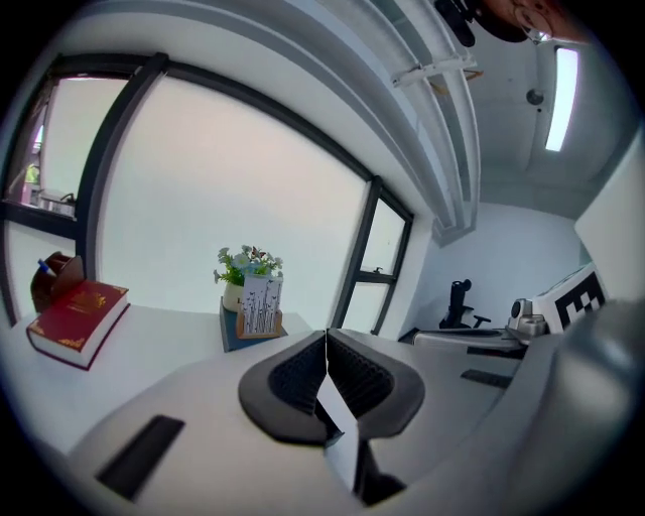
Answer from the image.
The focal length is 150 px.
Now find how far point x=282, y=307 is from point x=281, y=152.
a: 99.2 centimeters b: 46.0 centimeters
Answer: a
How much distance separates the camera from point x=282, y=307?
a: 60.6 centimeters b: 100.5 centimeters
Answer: b
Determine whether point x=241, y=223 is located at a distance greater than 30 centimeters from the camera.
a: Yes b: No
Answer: a
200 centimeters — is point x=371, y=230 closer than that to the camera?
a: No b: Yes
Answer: b
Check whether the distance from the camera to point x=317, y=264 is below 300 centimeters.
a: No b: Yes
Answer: b
